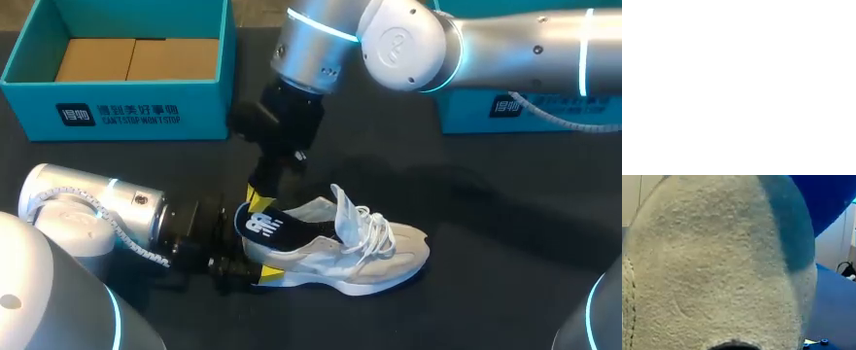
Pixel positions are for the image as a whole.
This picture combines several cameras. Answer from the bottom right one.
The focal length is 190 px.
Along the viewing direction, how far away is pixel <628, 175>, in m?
Roughly 2.007 m.
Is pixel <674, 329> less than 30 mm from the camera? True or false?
false
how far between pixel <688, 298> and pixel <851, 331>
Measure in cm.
~21.7 cm
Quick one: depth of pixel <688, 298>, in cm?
Its depth is about 5.0 cm.
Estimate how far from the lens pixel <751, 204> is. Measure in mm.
Roughly 54 mm.
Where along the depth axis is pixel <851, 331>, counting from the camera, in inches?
Around 7.4 in.
